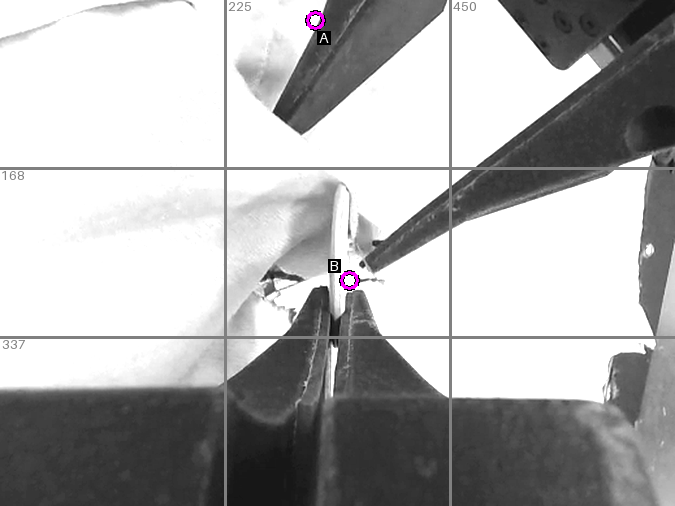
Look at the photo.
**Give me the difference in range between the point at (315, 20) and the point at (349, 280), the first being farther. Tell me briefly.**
With the point at (349, 280) set to zero depth, the point at (315, 20) sits at 7.4 centimeters.

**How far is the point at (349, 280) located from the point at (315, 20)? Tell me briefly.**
The straight-line distance between the point at (349, 280) and the point at (315, 20) is 12.8 centimeters.

